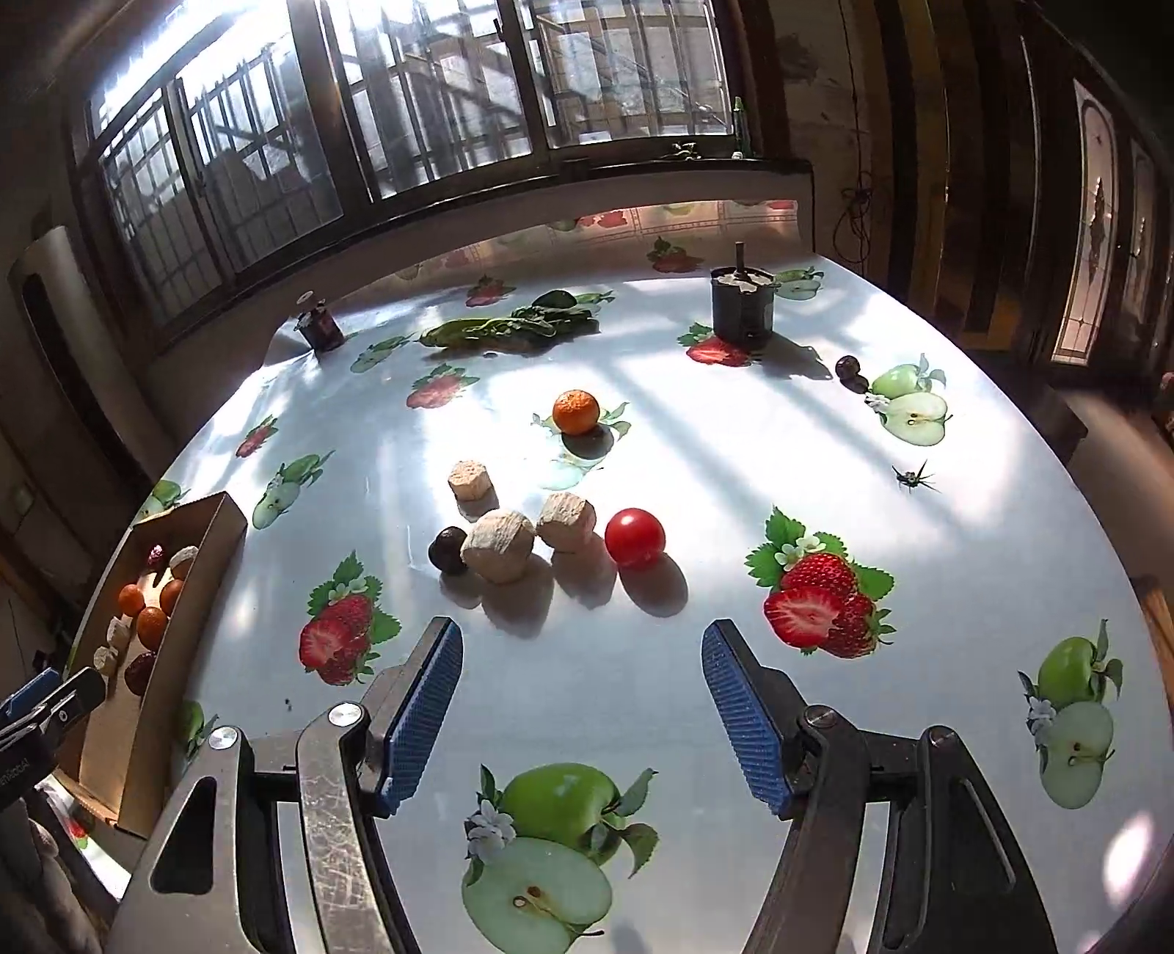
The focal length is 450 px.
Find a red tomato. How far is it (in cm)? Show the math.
Position in the image: (634, 537)
Endpoints: (618, 511), (652, 568)
Size in pixels = √((652 − 618)² + (568 − 511)²) = 66 px
Actual size ≈ 3.3 cm
Distance = focal length × actual size ÷ size in pixels = 450 × 3.3 ÷ 66 = 22.5 cm
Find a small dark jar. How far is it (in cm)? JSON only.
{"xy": [321, 326], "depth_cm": 59.2}
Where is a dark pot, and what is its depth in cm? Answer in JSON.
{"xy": [742, 304], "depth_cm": 34.0}
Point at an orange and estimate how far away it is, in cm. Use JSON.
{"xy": [577, 410], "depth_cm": 30.0}
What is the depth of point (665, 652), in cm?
19.4
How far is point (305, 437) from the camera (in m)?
0.407
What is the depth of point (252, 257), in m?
1.213
